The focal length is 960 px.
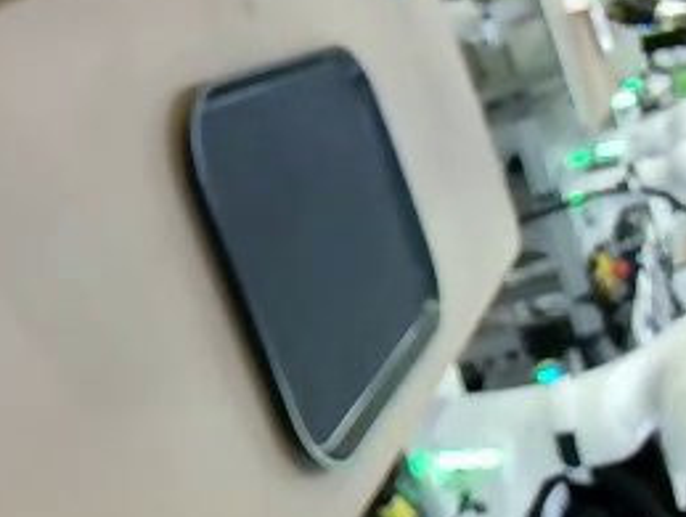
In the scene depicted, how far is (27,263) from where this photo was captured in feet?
1.383

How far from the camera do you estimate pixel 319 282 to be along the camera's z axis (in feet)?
2.243

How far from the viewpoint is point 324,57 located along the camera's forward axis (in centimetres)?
77.7

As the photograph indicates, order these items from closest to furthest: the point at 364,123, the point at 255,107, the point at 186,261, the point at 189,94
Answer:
the point at 186,261, the point at 189,94, the point at 255,107, the point at 364,123

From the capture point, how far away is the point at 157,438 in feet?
1.561

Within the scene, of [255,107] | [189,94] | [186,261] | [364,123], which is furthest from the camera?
[364,123]

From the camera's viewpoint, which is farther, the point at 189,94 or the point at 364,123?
the point at 364,123

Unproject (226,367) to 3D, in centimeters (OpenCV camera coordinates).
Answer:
(-6.7, 6.3, 54.9)

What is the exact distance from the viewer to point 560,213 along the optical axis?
8.351 ft

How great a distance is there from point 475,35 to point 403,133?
1.553m

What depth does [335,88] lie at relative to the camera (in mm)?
800

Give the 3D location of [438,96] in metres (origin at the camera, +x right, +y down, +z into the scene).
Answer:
(0.110, -0.183, 1.085)

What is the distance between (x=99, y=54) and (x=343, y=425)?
0.303 m

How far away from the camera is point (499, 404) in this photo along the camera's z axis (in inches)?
45.70

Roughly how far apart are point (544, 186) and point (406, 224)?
6.521 feet

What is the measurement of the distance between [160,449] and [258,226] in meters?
0.192

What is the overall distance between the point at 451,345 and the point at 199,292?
0.411 metres

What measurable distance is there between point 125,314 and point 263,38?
0.986ft

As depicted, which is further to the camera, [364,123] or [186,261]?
[364,123]

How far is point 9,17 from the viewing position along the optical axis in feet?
1.464

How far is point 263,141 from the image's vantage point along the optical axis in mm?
656

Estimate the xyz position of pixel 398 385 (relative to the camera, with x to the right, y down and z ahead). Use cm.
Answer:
(4.3, 9.7, 73.3)
